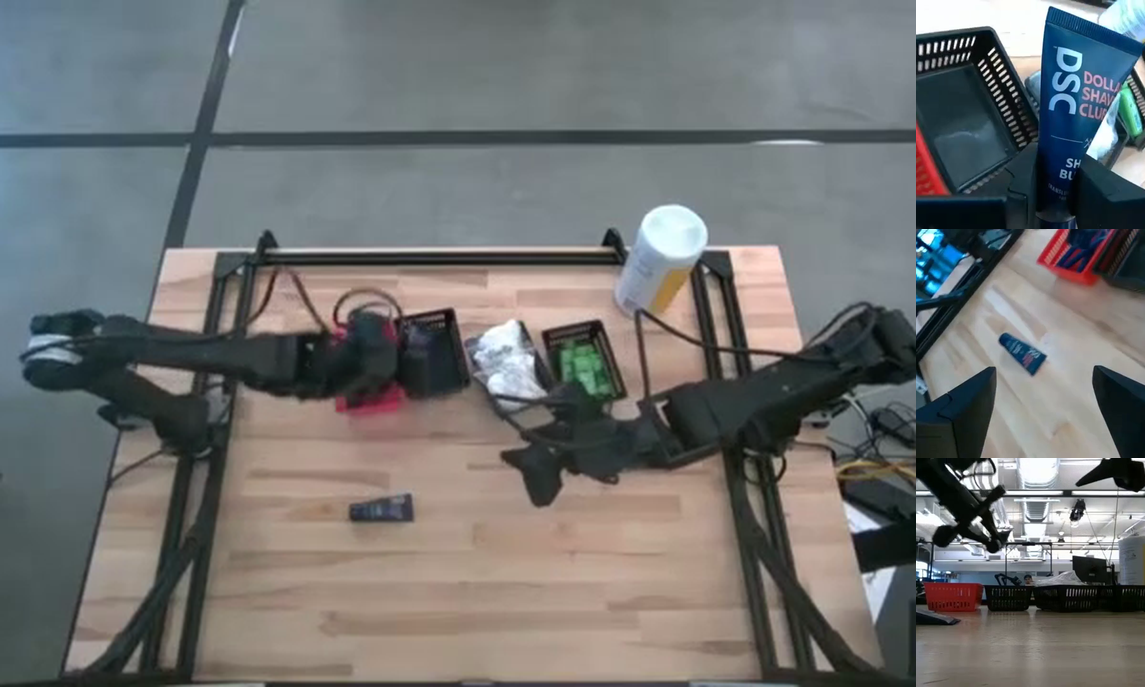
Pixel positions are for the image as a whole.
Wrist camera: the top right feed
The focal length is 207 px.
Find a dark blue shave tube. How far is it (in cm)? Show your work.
Location: (1078, 114)
Opposite edges: (1037, 175), (1097, 25)
Size in pixels = sqrt((1097 - 1037)^2 + (175 - 25)^2) = 162 px
Actual size ≈ 5.7 cm
Depth = focal length * actual size / size in pixels = 207 * 5.7 / 162 = 7.3 cm
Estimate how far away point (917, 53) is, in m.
0.186
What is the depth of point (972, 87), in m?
0.244
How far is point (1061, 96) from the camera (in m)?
0.066
